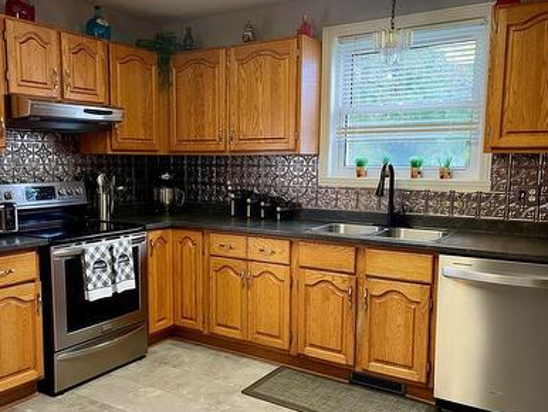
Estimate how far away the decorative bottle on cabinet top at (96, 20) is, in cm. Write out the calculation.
Opposite edges: (98, 5), (98, 38)
Actual span ≈ 24.0 cm
Span in pixels = 38 - 5 = 33 px
Focal length ≈ 520 px
Distance from the camera = focal length * actual span / span in pixels = 520 * 24.0 / 33 = 378.2 cm
